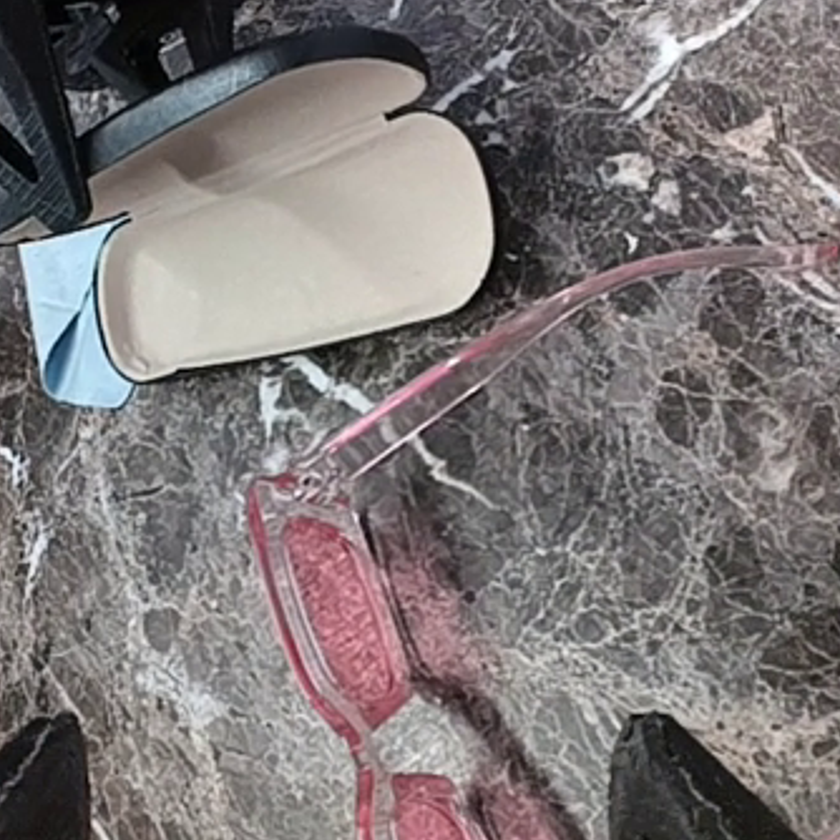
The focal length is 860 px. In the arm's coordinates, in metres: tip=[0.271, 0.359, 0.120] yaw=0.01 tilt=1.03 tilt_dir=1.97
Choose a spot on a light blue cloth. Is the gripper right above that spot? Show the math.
Light blue cloth: at (59, 265)
Spot straight below the gripper: (613, 738)
Gap right in the image: about -0.224 m
Gap up in the image: about 0.199 m
Image right, in the arm's axes = (cos(yaw), sin(yaw)) = (cos(0.01), sin(0.01)) = (1.000, 0.010)
Image up, in the arm's axes = (-sin(yaw), cos(yaw)) = (-0.010, 1.000)
Move = gap right * image right + gap up * image up = -0.224 * (1.000, 0.010) + 0.199 * (-0.010, 1.000) = (-0.226, 0.197) m
Target = tip + move = (0.271, 0.359) + (-0.226, 0.197) = (0.045, 0.556) m
Length of the move = sqrt((-0.226)^2 + 0.197^2) = 0.300 m
Lined up (within 0.02 m)? 0.300 >= 0.02, so no
